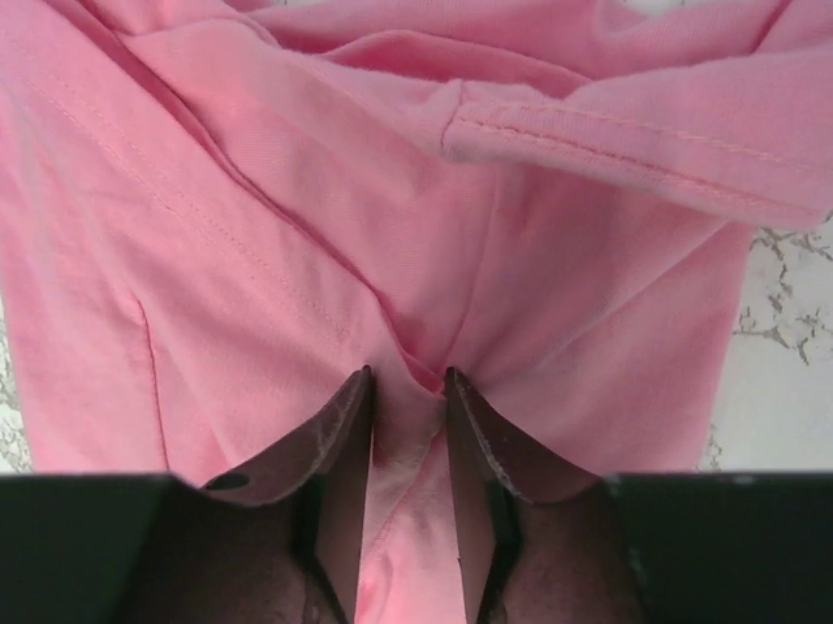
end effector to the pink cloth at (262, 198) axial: 3.7 centimeters
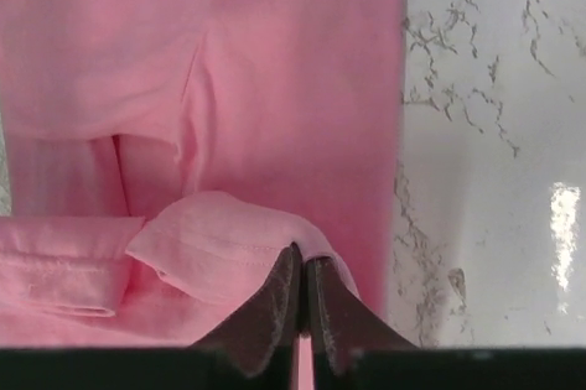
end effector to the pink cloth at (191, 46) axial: 11.2 centimeters
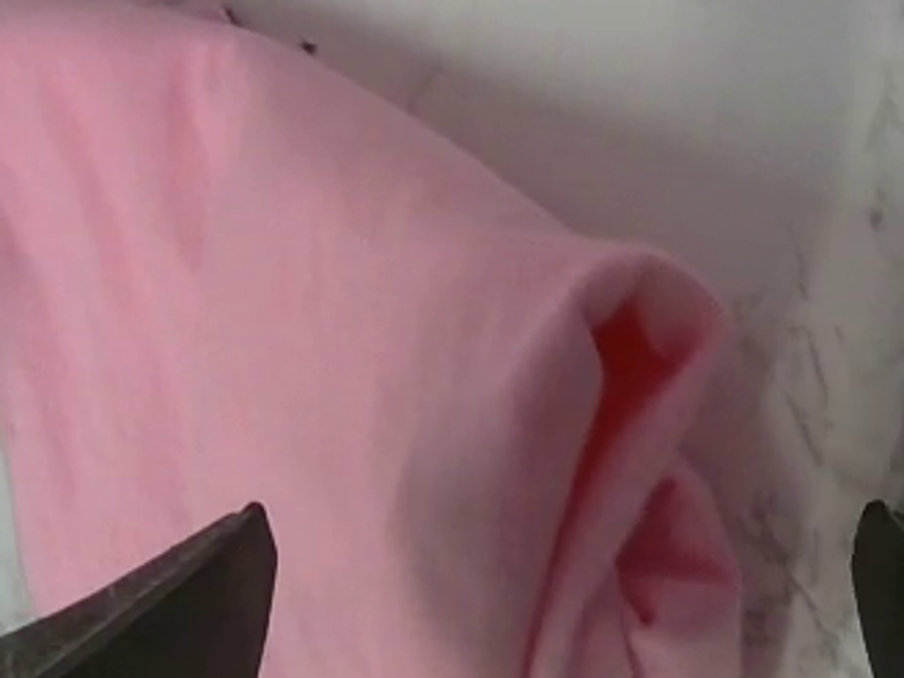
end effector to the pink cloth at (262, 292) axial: 5.4 centimeters
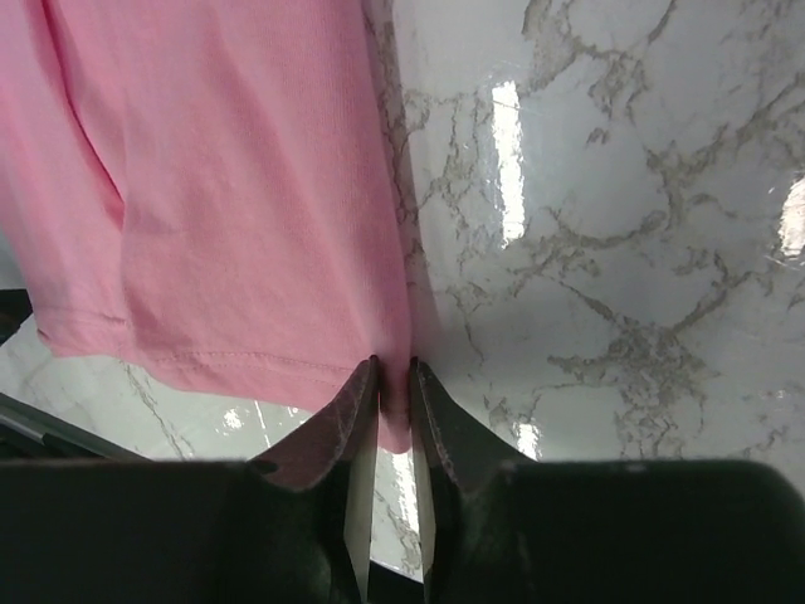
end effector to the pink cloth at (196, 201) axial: 5.0 centimeters
